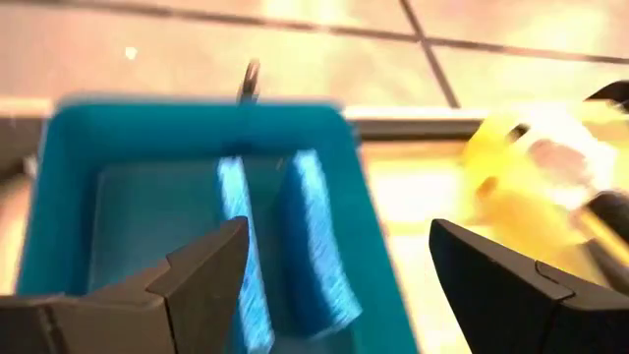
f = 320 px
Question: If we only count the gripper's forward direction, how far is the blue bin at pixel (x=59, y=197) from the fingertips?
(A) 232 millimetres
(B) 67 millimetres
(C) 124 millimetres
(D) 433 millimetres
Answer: B

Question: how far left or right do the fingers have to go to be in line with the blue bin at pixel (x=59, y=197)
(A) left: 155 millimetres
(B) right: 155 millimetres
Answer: A

